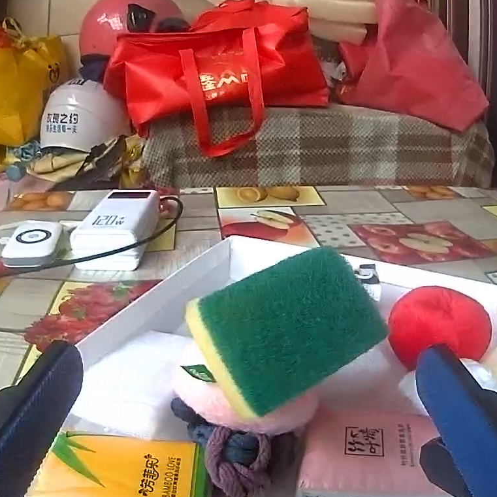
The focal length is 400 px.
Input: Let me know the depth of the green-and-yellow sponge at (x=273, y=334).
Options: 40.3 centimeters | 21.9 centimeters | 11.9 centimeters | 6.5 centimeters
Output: 11.9 centimeters
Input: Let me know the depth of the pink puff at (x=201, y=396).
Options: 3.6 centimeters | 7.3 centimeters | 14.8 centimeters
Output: 14.8 centimeters
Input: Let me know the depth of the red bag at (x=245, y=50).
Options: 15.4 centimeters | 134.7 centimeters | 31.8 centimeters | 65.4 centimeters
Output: 65.4 centimeters
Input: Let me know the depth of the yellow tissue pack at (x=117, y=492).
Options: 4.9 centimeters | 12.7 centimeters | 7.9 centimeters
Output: 12.7 centimeters
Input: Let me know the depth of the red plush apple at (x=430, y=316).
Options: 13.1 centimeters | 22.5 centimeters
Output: 22.5 centimeters
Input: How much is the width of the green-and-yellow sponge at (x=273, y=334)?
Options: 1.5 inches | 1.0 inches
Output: 1.5 inches
